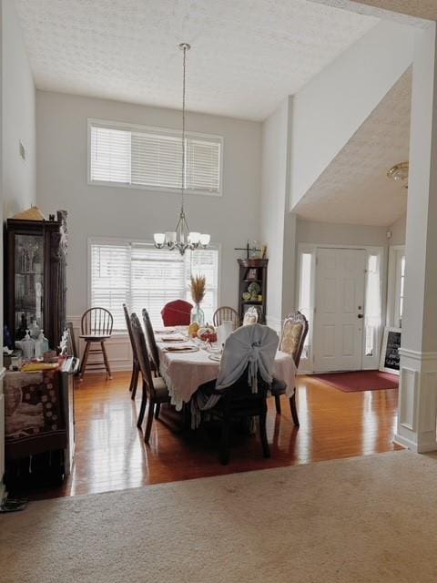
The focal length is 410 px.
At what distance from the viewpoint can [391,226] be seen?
6.68m

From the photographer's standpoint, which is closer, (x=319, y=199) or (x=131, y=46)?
(x=131, y=46)

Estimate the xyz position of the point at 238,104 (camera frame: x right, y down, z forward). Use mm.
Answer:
(290, -2767, 6090)

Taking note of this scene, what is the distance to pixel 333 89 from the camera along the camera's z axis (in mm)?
4918

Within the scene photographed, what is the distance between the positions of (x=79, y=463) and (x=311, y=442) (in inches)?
78.1

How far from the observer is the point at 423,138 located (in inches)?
136

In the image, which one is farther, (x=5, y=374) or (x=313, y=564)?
(x=5, y=374)

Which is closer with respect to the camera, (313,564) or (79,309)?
(313,564)

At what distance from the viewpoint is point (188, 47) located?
180 inches

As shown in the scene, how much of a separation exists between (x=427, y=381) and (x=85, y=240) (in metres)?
4.73

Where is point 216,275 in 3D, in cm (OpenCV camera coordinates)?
(-4, -26, 666)

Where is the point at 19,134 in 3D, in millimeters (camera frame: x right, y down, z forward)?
(-2085, -1646, 4316)

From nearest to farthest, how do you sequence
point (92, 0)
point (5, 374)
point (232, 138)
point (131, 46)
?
point (5, 374)
point (92, 0)
point (131, 46)
point (232, 138)

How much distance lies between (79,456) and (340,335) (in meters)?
4.50

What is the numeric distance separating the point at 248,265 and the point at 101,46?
11.6ft

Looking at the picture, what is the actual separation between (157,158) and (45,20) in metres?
2.45

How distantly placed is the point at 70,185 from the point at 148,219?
1.20 m

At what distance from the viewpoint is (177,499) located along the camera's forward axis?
2.70 m

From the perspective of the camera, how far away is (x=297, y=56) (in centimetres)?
477

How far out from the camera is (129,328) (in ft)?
15.3

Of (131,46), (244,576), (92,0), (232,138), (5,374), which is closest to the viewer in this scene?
(244,576)

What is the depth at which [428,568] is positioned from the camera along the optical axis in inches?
83.0

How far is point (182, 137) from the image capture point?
643cm
